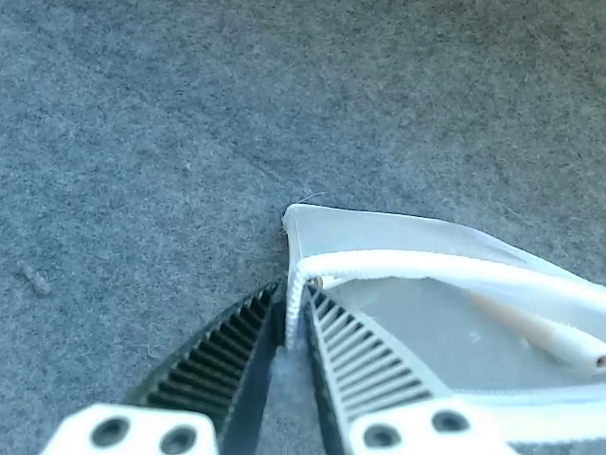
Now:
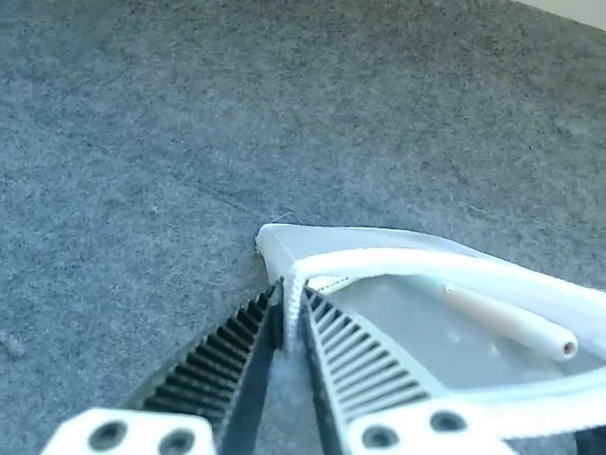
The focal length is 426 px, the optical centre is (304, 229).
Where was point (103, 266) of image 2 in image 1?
[132, 217]
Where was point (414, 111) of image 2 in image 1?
[466, 98]
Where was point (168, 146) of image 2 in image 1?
[207, 101]
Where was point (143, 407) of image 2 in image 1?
on the gripper
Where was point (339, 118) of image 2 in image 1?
[387, 96]
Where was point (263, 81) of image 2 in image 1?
[313, 43]
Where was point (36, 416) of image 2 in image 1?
[57, 353]
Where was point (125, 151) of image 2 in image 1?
[163, 100]
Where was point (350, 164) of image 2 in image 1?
[392, 146]
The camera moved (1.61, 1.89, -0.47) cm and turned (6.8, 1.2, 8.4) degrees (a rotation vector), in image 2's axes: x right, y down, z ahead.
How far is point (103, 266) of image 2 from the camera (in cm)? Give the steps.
Match in image 1: (132, 217)
Lens distortion: small
Corrected for the turn = (132, 217) rotated by (-6.8, -1.2, -8.4) degrees = (124, 294)
Parallax in y = 294 − 266 = 28 px
Pixels from centre = 294 − 229 = 65 px
Depth = (focal length × move down − pixels from centre × move ahead) / parallax = (426 × 1.89 − 65 × (-0.47)) / 28 = (805.14 − (-30.55)) / 28 = 835.69 / 28 = 29.8 cm
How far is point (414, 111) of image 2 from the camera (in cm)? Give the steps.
Match in image 1: (466, 98)
Lens distortion: small
Corrected for the turn = (466, 98) rotated by (-6.8, -1.2, -8.4) degrees = (435, 132)
Parallax in x = 435 − 414 = 21 px
Pixels from centre = 435 − 304 = 131 px
Depth = (focal length × move right − pixels from centre × move ahead) / parallax = (426 × 1.61 − 131 × (-0.47)) / 21 = (685.86 − (-61.57)) / 21 = 747.43 / 21 = 35.6 cm
